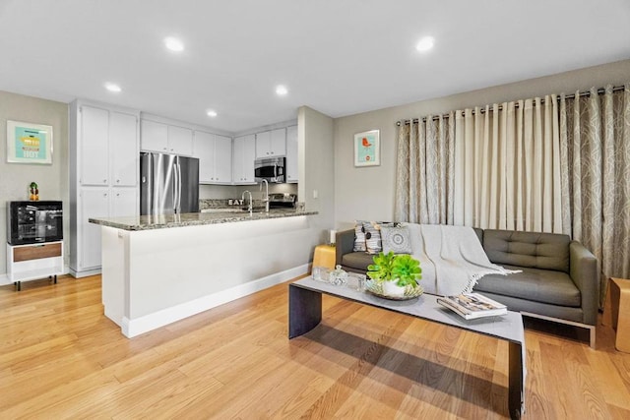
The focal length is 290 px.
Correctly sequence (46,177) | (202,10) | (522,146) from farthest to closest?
(46,177), (522,146), (202,10)

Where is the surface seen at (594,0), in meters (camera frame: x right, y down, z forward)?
(1.89, -1.42, 1.94)

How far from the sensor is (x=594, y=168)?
2.81 meters

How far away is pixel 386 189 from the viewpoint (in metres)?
4.28

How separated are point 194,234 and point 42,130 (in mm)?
3096

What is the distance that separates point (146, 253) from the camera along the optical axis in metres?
2.46

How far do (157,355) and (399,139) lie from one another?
3.71 metres

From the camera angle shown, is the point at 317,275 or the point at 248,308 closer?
the point at 317,275

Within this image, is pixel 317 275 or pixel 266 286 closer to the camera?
pixel 317 275

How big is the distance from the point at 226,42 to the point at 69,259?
3969 mm

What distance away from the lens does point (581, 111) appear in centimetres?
292

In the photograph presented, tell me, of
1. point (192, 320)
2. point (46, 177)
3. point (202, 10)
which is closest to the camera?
point (202, 10)

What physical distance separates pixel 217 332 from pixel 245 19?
2.53 metres

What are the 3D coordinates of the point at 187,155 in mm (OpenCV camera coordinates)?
(-2327, -988, 5234)

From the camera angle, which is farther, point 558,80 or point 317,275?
point 558,80

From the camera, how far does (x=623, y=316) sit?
217 centimetres

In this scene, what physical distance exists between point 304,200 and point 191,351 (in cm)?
246

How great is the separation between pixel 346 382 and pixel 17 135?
4954 mm

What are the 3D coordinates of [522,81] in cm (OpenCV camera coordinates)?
(235, -146, 325)

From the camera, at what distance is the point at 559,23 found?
2188mm

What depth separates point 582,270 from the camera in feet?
7.39

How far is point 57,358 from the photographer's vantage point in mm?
2072

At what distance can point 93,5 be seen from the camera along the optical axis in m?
1.98
